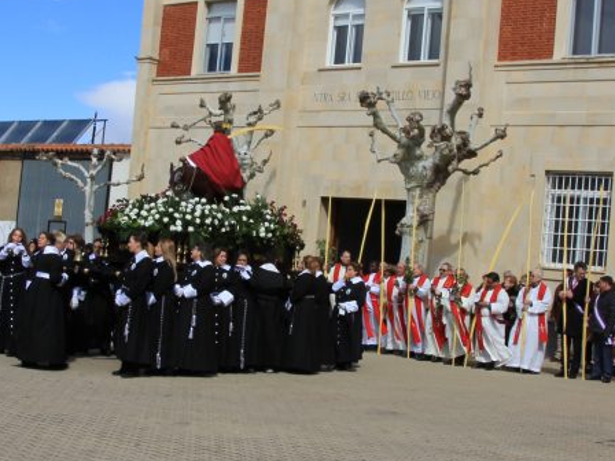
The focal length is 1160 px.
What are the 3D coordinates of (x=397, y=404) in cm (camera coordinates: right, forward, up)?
(106, 1373, -205)

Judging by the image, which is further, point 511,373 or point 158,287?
point 511,373

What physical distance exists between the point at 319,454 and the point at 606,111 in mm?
14789

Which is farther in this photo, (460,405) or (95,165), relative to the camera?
(95,165)

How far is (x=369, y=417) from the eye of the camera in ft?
40.4

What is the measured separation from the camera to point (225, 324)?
51.7 ft

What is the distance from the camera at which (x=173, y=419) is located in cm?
1121

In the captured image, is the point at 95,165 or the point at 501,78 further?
the point at 95,165

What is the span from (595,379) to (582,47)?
303 inches

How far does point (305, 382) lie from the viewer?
15.7m

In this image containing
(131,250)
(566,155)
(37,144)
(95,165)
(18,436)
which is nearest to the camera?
(18,436)

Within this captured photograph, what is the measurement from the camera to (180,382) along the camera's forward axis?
14547 millimetres

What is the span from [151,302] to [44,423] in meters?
4.43

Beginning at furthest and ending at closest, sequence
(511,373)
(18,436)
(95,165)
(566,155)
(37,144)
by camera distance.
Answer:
(37,144) → (95,165) → (566,155) → (511,373) → (18,436)

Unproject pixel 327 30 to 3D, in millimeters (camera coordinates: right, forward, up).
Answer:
(473, 27663, 4788)

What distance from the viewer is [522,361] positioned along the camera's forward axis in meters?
19.8

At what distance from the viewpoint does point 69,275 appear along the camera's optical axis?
1548cm

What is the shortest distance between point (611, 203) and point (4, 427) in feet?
49.9

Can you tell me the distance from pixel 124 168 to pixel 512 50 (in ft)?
55.1

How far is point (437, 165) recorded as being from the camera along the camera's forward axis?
22561 mm

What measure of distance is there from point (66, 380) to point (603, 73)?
529 inches

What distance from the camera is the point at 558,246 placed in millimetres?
23520

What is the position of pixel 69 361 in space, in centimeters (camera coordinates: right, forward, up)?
(-336, 1629, -185)
